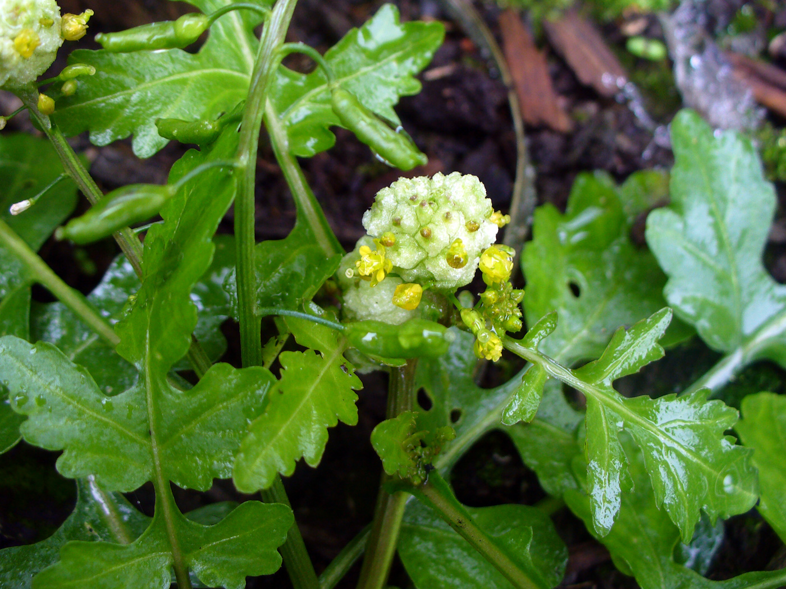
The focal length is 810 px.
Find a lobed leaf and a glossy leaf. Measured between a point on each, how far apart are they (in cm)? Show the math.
Lobed leaf: at (300, 409), depth: about 7.3 cm
Glossy leaf: at (659, 436), depth: about 8.2 cm
Gap across the image: about 3.6 cm
Depth gap = 8.2 - 7.3 = 0.9 cm
Total distance = sqrt(gap across the image^2 + depth gap^2) = sqrt(3.6^2 + 0.9^2) = 3.7 cm
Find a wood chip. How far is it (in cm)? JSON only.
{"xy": [530, 76], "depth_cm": 13.3}
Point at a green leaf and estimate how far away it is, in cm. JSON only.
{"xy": [590, 268], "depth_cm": 10.9}
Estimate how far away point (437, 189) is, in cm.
7.7
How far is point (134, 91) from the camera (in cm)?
8.6
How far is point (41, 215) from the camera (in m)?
0.101
